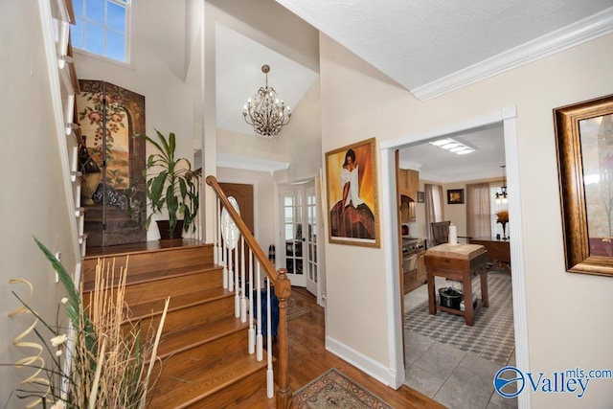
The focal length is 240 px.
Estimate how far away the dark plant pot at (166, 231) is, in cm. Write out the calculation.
Endpoints: (157, 226), (183, 226)
True size ≈ 32.9 cm
Apparent size = 183 - 157 = 26 px
Depth = focal length * true size / apparent size = 240 * 32.9 / 26 = 303.7 cm
